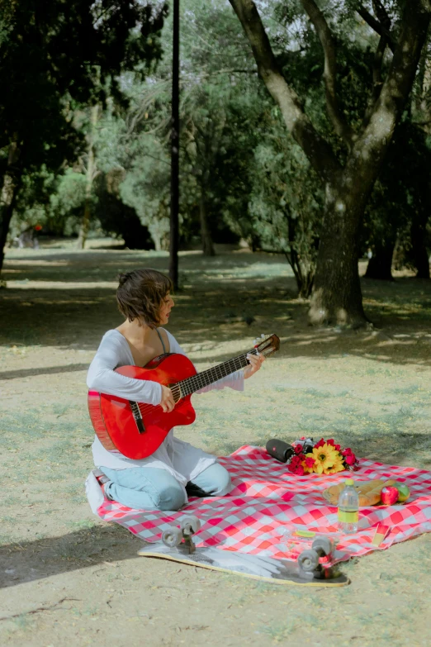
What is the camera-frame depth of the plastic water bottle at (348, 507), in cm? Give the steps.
Edge pixels: (347, 479), (347, 534)
Actual size parallel to the image plane ≈ 31.0 cm
Size in pixels = 534 - 479 = 55 px
Focal length ≈ 810 px
Distance = focal length × actual size / size in pixels = 810 × 31.0 / 55 = 456.5 cm
